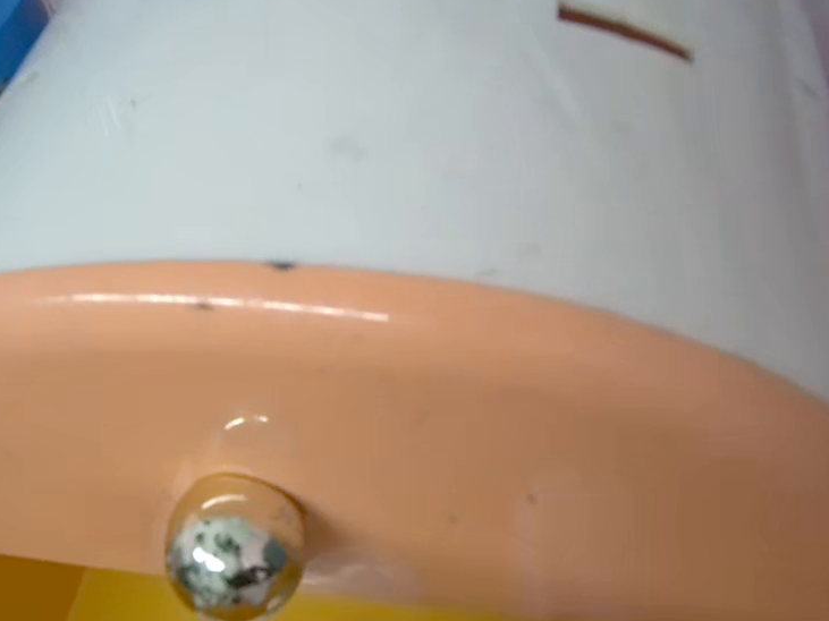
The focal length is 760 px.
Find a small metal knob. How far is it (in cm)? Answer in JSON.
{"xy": [234, 553], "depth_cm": 11.7}
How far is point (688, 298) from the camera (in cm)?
9.2
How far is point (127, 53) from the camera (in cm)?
13.1
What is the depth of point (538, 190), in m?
0.10
